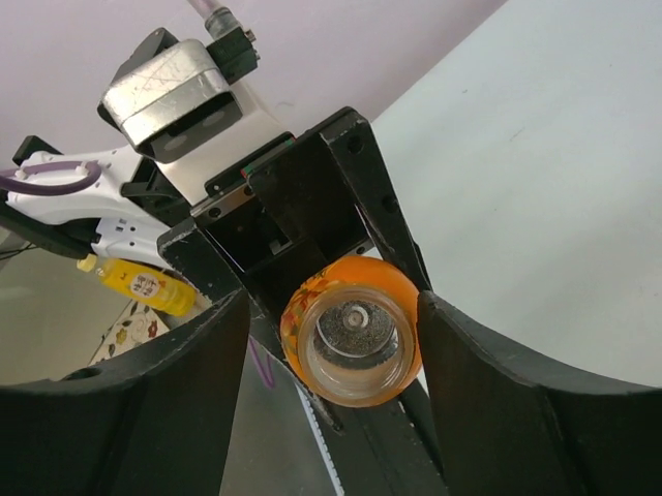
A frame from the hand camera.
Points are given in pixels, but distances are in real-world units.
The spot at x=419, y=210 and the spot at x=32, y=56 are five hundred eighty-two millimetres apart.
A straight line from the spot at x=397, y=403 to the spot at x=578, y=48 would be five hundred sixty-seven millimetres long.
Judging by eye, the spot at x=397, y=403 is five hundred five millimetres from the camera.
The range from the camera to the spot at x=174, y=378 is seventy-nine millimetres.
